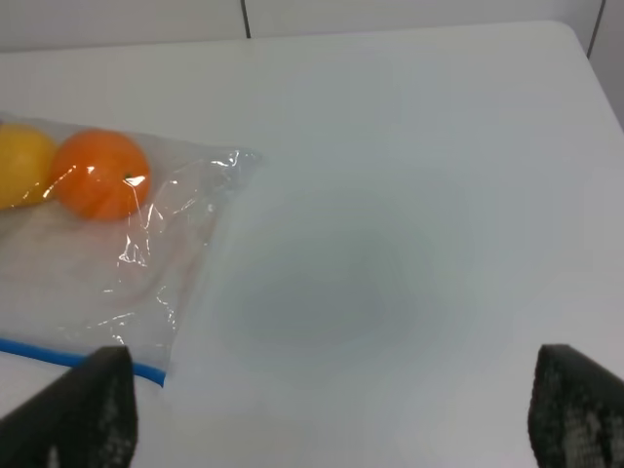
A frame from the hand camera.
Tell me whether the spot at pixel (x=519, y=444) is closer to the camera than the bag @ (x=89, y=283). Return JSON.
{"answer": true}
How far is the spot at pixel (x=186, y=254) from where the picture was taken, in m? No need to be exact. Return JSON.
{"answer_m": 0.46}
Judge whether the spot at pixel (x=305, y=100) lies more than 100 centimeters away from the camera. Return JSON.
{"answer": false}
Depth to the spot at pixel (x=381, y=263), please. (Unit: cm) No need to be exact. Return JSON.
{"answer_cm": 44}
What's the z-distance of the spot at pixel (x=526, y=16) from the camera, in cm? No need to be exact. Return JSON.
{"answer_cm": 64}
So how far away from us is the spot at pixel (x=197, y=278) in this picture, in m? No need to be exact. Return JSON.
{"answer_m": 0.45}
